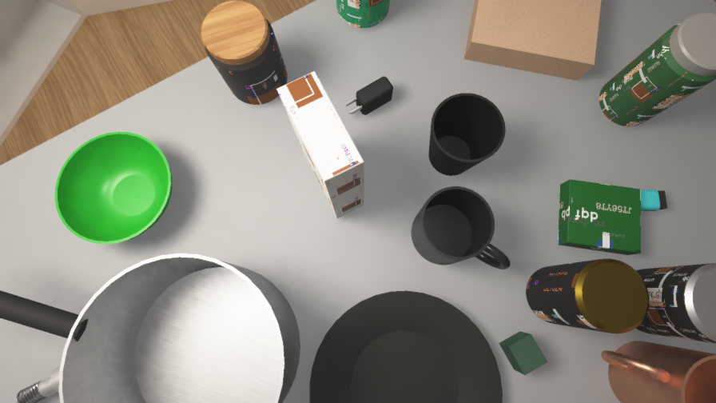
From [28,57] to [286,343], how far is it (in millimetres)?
1470

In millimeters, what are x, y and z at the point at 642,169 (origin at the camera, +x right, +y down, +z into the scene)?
(360, -41, 514)

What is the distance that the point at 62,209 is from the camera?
1.530ft

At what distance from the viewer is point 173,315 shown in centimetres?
47.9

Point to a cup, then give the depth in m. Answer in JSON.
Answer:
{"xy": [464, 133], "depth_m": 0.508}

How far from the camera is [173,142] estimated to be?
1.738ft

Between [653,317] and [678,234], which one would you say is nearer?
[653,317]

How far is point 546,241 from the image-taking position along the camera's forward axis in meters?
0.496

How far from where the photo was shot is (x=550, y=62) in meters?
0.517

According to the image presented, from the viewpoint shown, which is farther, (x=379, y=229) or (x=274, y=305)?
(x=379, y=229)

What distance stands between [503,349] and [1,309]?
1.640 ft

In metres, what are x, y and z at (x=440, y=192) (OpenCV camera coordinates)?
(0.087, -0.010, 0.427)

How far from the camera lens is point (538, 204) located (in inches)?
19.93

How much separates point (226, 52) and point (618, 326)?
0.463 meters

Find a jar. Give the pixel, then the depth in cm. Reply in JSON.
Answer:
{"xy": [663, 73], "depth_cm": 42.3}

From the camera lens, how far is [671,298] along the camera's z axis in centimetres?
39.3

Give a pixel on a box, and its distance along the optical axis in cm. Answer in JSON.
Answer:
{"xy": [325, 142], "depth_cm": 34.1}

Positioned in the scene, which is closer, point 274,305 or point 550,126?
point 274,305

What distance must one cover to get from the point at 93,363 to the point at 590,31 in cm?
67.5

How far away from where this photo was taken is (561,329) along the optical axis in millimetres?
474

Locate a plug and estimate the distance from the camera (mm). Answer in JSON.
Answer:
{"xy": [653, 200], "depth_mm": 490}
